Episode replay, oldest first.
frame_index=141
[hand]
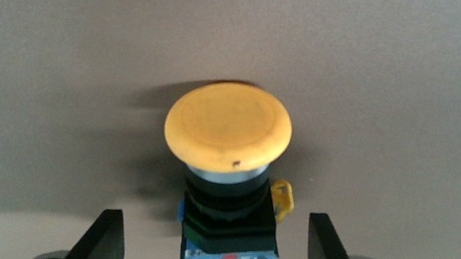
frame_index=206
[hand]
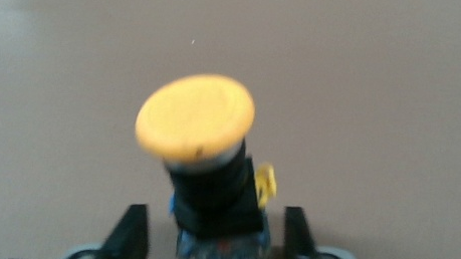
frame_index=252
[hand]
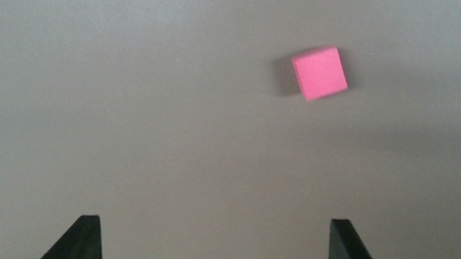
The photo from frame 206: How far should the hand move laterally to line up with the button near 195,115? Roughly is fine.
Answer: 4 mm left
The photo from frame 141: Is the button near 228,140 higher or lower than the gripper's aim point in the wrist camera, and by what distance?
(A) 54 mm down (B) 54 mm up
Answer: B
